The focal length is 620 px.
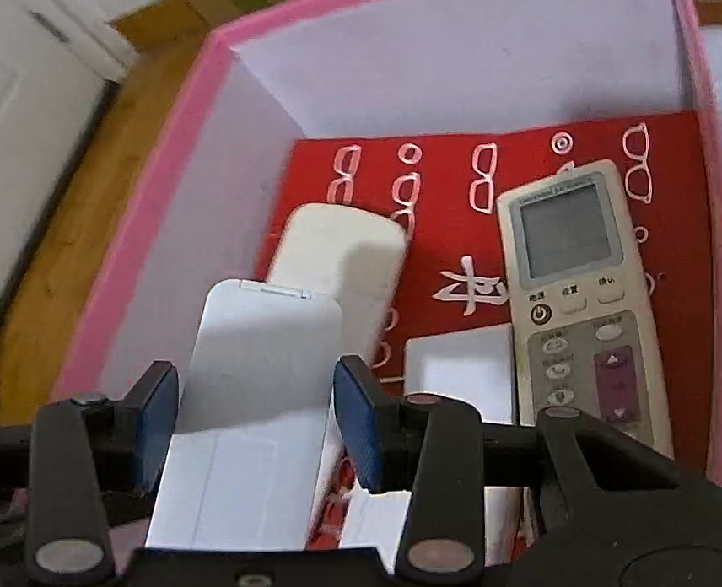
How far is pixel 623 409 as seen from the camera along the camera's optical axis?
19.7 centimetres

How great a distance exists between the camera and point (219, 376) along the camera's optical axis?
13.7 centimetres

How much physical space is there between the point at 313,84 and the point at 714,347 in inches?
8.47

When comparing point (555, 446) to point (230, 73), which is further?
point (230, 73)

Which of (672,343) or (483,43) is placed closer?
(672,343)

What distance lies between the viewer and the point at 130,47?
4.697 feet

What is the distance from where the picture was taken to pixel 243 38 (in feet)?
0.901

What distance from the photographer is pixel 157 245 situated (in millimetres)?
248

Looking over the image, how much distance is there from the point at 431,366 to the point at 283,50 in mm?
159

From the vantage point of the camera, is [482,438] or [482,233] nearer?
[482,438]

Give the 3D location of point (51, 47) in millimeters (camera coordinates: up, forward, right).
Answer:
(574, 1261, -714)

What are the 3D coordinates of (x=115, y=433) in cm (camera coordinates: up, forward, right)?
(-2.4, 9.9, -4.0)

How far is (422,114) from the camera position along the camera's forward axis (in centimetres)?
29.3

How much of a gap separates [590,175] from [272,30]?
0.506 feet

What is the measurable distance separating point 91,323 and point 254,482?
119 mm

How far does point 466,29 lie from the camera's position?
0.241m

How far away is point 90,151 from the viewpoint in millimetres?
1322

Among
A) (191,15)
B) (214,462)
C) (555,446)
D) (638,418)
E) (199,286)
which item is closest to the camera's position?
(555,446)

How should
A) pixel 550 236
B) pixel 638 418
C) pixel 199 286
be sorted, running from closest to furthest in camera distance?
pixel 638 418, pixel 550 236, pixel 199 286

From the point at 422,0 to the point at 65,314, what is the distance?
1.022 m

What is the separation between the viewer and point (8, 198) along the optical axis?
1.191 meters

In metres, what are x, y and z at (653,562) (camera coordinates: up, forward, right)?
(-0.029, 0.059, 0.033)

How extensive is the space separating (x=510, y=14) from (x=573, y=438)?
195 mm
